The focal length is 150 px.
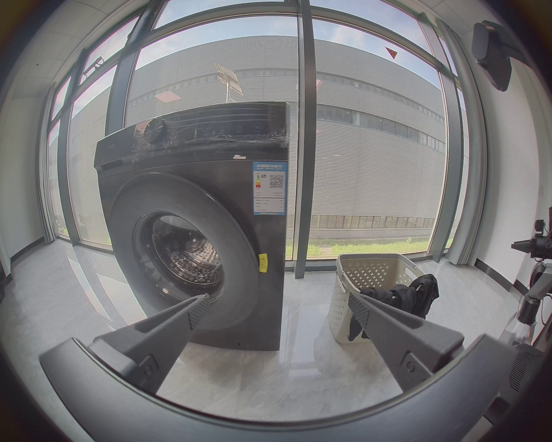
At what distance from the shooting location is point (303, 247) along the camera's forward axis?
3.015 feet

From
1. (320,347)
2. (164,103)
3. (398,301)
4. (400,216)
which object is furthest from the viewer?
(400,216)

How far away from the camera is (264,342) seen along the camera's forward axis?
0.473 m

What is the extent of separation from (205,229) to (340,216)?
94.8 cm

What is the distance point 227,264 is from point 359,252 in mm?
1139

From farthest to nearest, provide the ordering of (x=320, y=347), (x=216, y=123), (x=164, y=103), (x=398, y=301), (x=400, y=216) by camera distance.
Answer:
(x=400, y=216)
(x=164, y=103)
(x=320, y=347)
(x=398, y=301)
(x=216, y=123)

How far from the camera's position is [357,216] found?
1.016 metres

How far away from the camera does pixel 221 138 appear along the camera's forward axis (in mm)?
257

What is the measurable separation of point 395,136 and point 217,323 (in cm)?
150.0

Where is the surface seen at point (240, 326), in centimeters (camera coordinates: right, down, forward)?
(-11.9, 35.6, 43.5)

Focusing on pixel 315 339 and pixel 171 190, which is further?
pixel 315 339

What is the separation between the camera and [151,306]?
1.408 feet

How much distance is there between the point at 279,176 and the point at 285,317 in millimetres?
710

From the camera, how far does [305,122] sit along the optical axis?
717 mm

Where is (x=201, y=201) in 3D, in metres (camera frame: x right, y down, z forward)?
(-0.143, -0.039, 0.269)

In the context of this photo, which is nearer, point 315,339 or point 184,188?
point 184,188

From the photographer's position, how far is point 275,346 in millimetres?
487

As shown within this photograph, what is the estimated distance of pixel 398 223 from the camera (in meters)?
1.042

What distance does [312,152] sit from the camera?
0.750 m

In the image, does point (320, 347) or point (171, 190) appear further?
point (320, 347)

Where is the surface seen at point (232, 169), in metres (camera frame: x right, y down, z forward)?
(-0.087, -0.104, 0.283)

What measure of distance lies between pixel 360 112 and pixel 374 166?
38.7 cm

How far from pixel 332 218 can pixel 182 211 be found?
0.945m
